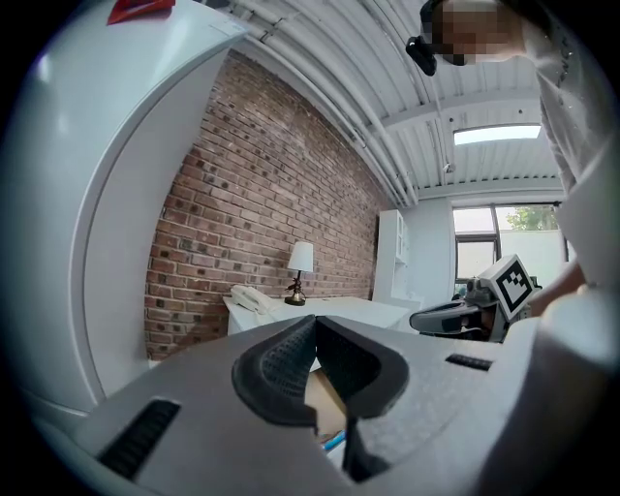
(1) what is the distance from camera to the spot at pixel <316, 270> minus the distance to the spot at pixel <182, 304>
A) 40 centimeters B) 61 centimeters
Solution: B) 61 centimeters
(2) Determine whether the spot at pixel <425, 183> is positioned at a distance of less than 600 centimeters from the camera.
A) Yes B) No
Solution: A) Yes
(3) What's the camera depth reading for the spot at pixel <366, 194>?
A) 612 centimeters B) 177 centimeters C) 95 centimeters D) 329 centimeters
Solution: B) 177 centimeters
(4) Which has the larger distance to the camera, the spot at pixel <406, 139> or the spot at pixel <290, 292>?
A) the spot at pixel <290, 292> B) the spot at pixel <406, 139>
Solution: B) the spot at pixel <406, 139>
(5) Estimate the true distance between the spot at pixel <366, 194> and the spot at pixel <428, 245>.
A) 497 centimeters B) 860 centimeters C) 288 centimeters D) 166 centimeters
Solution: D) 166 centimeters
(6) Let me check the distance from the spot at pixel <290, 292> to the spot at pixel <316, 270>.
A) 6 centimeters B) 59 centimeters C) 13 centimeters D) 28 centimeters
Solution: D) 28 centimeters
